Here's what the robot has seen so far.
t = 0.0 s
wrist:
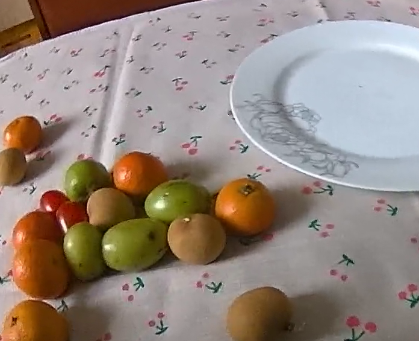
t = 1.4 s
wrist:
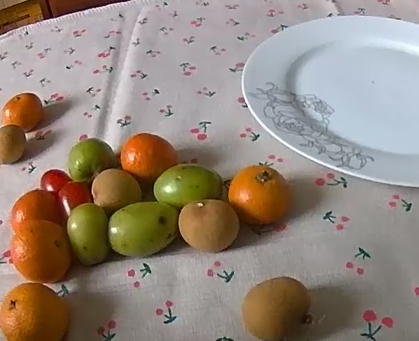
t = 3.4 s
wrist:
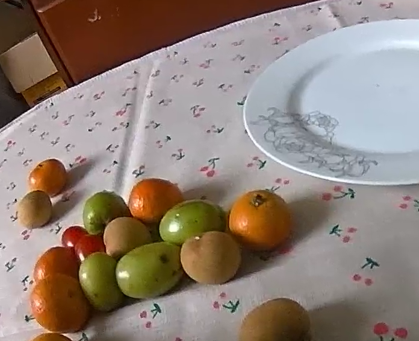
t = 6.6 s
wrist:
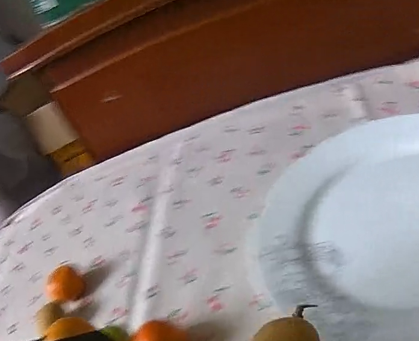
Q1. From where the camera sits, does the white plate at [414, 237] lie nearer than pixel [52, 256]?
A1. yes

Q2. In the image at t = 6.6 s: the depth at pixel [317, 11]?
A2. 394 millimetres

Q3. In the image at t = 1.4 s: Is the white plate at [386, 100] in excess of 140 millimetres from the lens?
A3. yes

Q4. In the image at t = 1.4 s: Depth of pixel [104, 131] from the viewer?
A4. 314 millimetres

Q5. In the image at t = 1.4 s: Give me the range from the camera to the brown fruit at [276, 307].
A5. 175 millimetres

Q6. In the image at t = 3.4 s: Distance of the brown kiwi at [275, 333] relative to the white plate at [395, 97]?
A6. 193 millimetres

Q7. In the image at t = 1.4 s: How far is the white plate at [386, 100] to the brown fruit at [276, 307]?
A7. 188 millimetres

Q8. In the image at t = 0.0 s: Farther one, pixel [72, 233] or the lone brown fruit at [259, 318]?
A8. pixel [72, 233]

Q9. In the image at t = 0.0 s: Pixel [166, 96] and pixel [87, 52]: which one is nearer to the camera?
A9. pixel [166, 96]

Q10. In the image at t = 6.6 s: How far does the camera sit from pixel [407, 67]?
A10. 395 millimetres

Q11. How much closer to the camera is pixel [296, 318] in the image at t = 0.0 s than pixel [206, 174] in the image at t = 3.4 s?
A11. 96 millimetres

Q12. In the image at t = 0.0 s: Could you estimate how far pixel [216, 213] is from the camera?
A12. 242 millimetres

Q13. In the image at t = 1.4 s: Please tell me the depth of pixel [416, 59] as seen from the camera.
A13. 330 millimetres

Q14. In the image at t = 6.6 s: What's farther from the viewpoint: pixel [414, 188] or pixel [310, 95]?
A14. pixel [310, 95]

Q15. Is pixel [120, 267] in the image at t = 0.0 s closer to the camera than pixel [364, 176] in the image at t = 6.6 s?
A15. yes

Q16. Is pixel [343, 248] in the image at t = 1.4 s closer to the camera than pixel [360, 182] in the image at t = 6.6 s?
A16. yes

